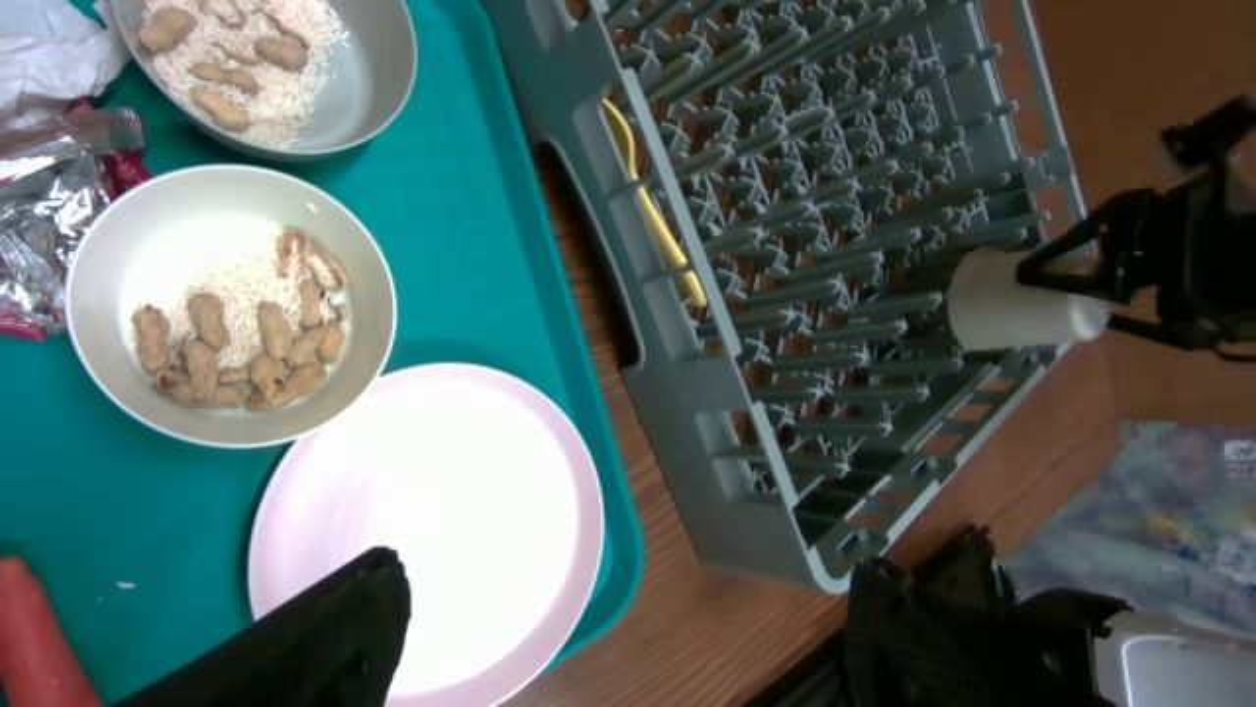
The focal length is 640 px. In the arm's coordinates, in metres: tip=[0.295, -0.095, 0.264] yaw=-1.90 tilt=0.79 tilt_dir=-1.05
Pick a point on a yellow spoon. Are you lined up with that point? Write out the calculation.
Yellow spoon: pixel (621, 128)
Going straight down, the gripper lands at: (331, 468)
Gap right in the image: about 0.129 m
Gap up in the image: about 0.187 m
Image right, in the arm's axes = (cos(yaw), sin(yaw)) = (cos(-1.90), sin(-1.90)) = (-0.323, -0.946)
Image up, in the arm's axes = (-sin(yaw), cos(yaw)) = (0.946, -0.323)
Move = gap right * image right + gap up * image up = 0.129 * (-0.323, -0.946) + 0.187 * (0.946, -0.323) = (0.135, -0.182) m
Target = tip + move = (0.295, -0.095) + (0.135, -0.182) = (0.430, -0.277) m
Length of the move = sqrt(0.135^2 + (-0.182)^2) = 0.227 m
Lined up (within 0.02 m)? 0.227 >= 0.02, so no
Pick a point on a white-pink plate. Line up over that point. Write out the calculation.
White-pink plate: pixel (446, 474)
Going straight down, the gripper lands at: (331, 468)
Gap right in the image: about 0.060 m
Gap up in the image: about -0.005 m
Image right, in the arm's axes = (cos(yaw), sin(yaw)) = (cos(-1.90), sin(-1.90)) = (-0.323, -0.946)
Image up, in the arm's axes = (-sin(yaw), cos(yaw)) = (0.946, -0.323)
Move = gap right * image right + gap up * image up = 0.060 * (-0.323, -0.946) + (-0.005) * (0.946, -0.323) = (-0.024, -0.055) m
Target = tip + move = (0.295, -0.095) + (-0.024, -0.055) = (0.271, -0.150) m
Length of the move = sqrt((-0.024)^2 + (-0.055)^2) = 0.060 m
Lined up to begin with (within 0.02 m)? 0.060 >= 0.02, so no
